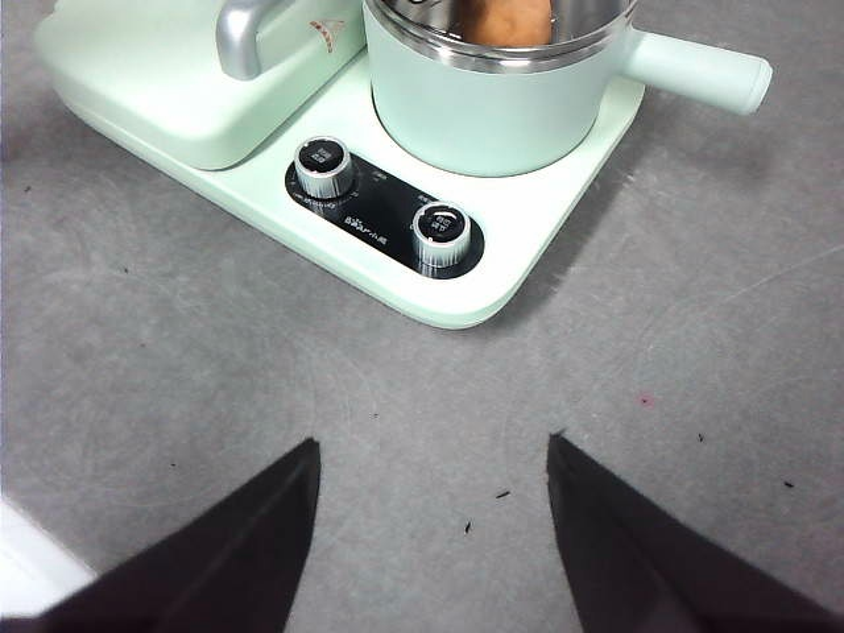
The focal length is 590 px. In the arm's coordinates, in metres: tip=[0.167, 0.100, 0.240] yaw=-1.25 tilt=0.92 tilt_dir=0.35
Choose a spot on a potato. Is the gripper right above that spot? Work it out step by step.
Potato: pixel (504, 21)
Going straight down, the gripper lands at: (445, 592)
Error right in the picture ≈ 0.035 m
Error up in the picture ≈ 0.270 m
Picture right, in the arm's axes = (cos(yaw), sin(yaw)) = (cos(-1.25), sin(-1.25)) = (0.315, -0.949)
Picture up, in the arm's axes = (-sin(yaw), cos(yaw)) = (0.949, 0.315)
Move = error right × picture right + error up × picture up = 0.035 × (0.315, -0.949) + 0.270 × (0.949, 0.315) = (0.267, 0.052) m
Target = tip + move = (0.167, 0.100) + (0.267, 0.052) = (0.434, 0.152) m
Length of the move = √(0.267² + 0.052²) = 0.272 m
Lined up (within 0.02 m)? 0.272 ≥ 0.02, so no
